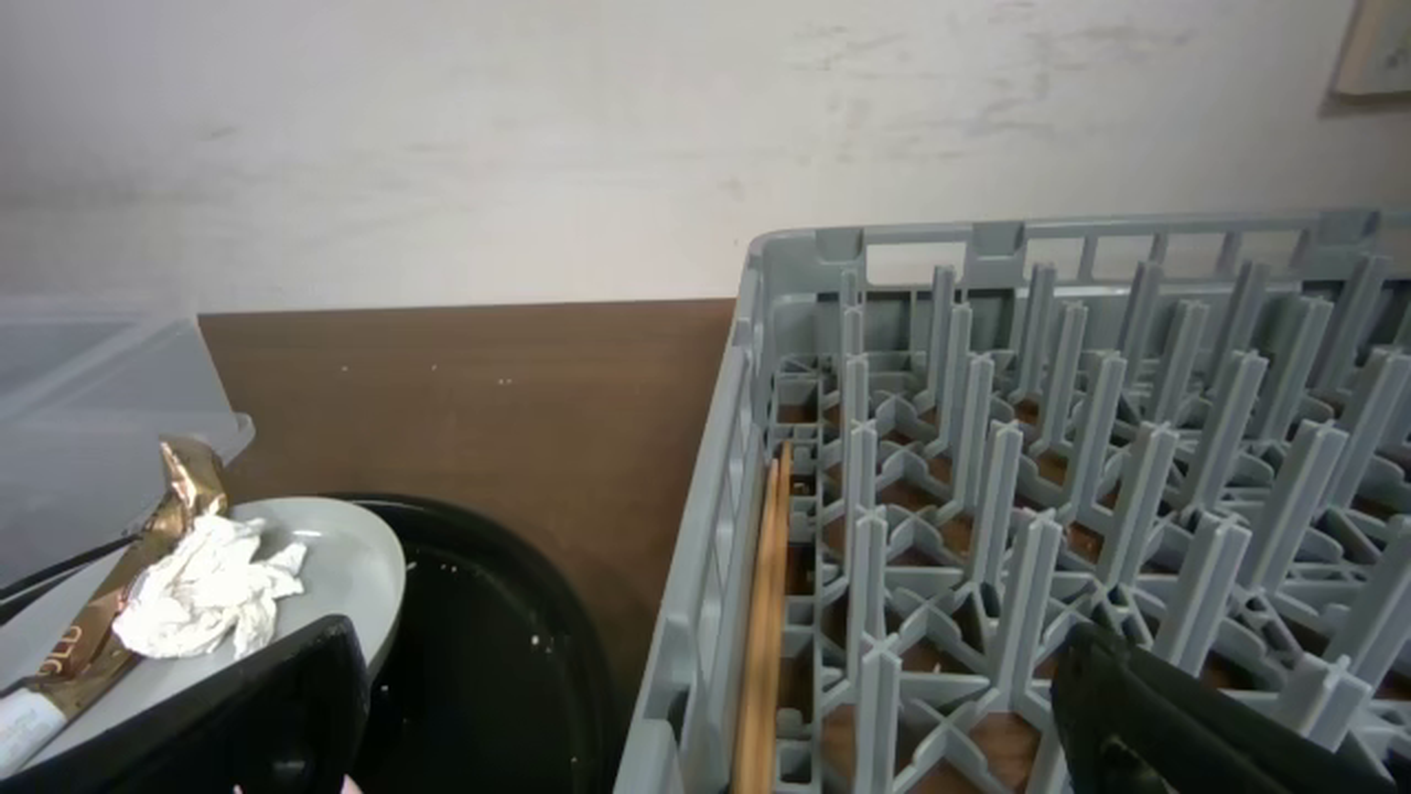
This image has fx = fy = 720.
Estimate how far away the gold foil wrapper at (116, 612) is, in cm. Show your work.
True span: about 13.5 cm
Opposite edges: (61, 710), (209, 449)
Span in pixels = sqrt((209 - 61)^2 + (710 - 449)^2) = 300 px
Depth = focal length * true span / span in pixels = 720 * 13.5 / 300 = 32.4 cm
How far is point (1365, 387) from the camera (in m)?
0.32
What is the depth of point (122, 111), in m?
0.63
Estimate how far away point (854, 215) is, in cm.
58.7
